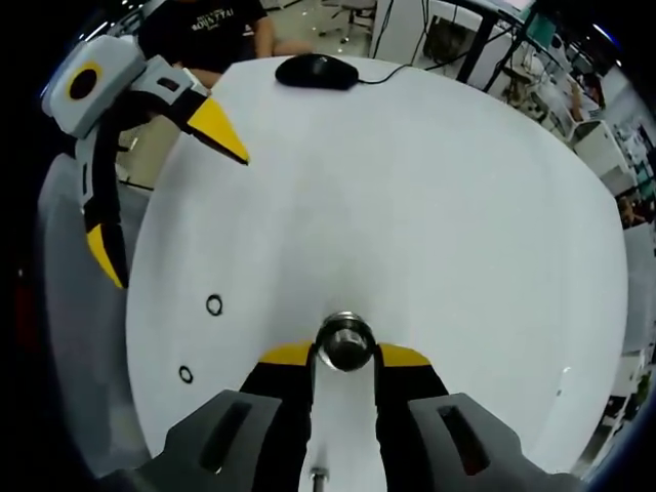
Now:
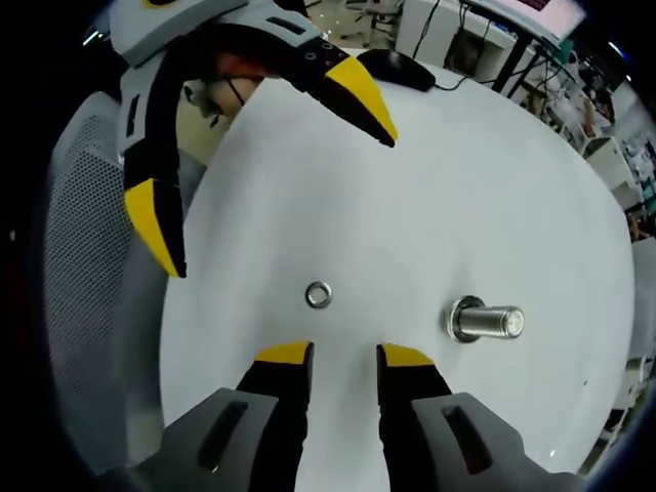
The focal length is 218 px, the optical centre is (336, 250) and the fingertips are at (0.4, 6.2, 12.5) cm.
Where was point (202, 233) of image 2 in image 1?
[151, 253]
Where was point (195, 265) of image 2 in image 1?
[148, 280]
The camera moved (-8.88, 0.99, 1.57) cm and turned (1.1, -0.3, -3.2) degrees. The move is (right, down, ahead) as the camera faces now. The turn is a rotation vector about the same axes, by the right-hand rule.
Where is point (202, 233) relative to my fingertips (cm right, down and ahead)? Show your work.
In image 1: (151, 253)
Lens distortion: too large to triangulate
Depth ≈ 16.3 cm
Right of the camera ≈ -11.6 cm
Down from the camera ≈ -1.5 cm
Offset = (right, down, depth) − fingertips = (-11.6, -1.5, 16.3) − (0.4, 6.2, 12.5) = (-12.0, -7.7, 3.8) cm
If I closed now, would that point be between the fingertips? no
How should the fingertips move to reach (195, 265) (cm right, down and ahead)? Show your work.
In image 1: (148, 280)
Lens distortion: too large to triangulate
Depth ≈ 15.6 cm
Right of the camera ≈ -11.9 cm
Down from the camera ≈ 1.3 cm
Offset = (right, down, depth) − fingertips = (-11.9, 1.3, 15.6) − (0.4, 6.2, 12.5) = (-12.3, -4.9, 3.1) cm
If I closed now, would that point be between the fingertips? no
